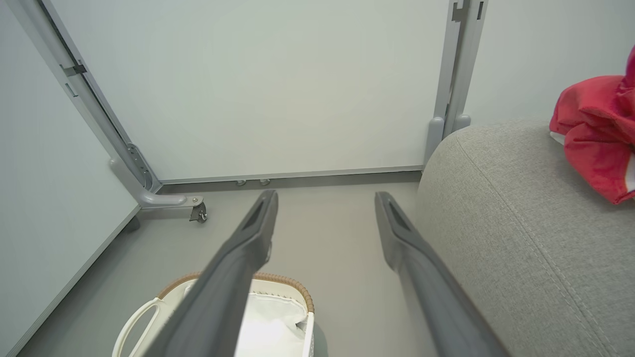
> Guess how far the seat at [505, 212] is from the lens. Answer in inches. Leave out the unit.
10.7
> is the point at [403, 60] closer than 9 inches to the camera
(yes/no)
No.
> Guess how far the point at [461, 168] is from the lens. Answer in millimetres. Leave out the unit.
358
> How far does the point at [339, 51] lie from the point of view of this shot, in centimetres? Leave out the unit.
59.3
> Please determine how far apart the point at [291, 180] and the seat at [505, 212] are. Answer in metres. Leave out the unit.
0.714
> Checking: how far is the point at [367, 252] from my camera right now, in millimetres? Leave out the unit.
622
